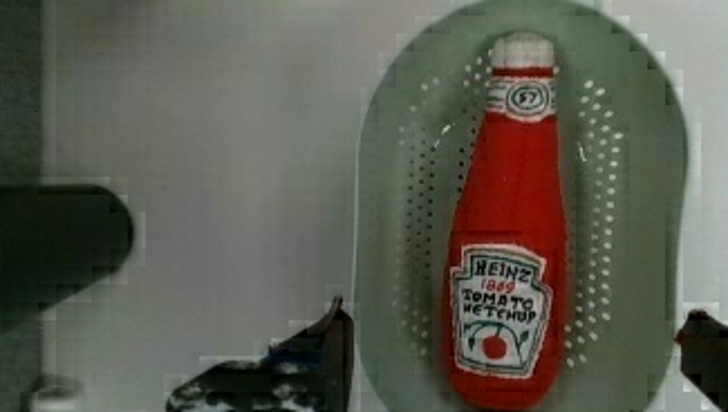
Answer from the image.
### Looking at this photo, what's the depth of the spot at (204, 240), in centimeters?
40.8 cm

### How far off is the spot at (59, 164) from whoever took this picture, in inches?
16.1 in

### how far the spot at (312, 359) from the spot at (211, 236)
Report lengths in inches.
11.4 in

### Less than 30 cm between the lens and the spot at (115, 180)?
No

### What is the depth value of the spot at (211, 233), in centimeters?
40.7 cm

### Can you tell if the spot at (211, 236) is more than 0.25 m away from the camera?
Yes

